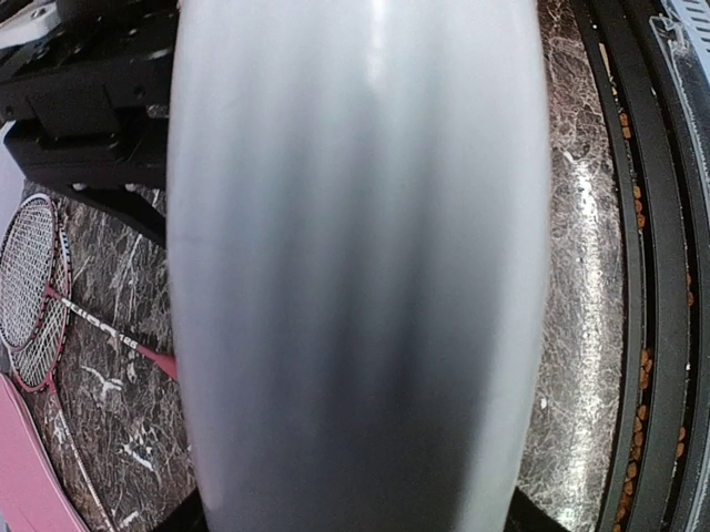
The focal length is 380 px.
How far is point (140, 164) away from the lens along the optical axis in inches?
3.30

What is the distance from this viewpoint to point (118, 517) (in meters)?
0.25

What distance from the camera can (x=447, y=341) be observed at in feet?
0.15

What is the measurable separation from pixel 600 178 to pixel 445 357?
18.8 centimetres

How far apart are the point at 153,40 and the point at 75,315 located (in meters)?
0.34

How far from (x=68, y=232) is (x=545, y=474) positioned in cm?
47.1

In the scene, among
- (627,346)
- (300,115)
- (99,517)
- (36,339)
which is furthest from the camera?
(36,339)

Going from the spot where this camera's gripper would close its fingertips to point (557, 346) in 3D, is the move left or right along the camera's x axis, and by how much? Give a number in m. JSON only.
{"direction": "right", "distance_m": 0.103}

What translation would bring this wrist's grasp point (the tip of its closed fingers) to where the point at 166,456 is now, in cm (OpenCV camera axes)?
(-13.5, 8.6, 14.5)

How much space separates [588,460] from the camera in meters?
0.15

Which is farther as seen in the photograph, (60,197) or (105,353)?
(60,197)

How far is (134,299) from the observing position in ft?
0.91

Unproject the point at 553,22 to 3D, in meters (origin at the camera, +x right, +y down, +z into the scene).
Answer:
(0.143, -0.168, 0.197)

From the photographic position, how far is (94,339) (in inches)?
11.39

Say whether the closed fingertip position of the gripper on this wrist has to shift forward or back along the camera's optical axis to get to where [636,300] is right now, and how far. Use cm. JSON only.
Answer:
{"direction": "forward", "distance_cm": 6.3}

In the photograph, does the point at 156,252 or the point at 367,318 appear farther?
the point at 156,252

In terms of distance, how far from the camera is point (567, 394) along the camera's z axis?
0.16 meters

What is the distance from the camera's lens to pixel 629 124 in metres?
0.17

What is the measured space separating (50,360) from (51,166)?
1.134 ft

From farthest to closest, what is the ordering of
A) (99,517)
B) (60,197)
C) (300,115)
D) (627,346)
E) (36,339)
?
(60,197), (36,339), (99,517), (627,346), (300,115)

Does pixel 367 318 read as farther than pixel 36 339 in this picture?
No

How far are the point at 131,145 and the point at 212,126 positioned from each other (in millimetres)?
55

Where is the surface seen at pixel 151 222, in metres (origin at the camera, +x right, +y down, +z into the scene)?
(-0.075, -0.018, 0.134)

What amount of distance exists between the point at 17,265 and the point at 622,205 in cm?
63.3

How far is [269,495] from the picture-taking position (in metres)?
0.05

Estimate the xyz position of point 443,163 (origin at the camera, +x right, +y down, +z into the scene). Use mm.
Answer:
(12, -13, 44)

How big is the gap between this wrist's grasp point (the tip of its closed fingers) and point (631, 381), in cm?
15.2
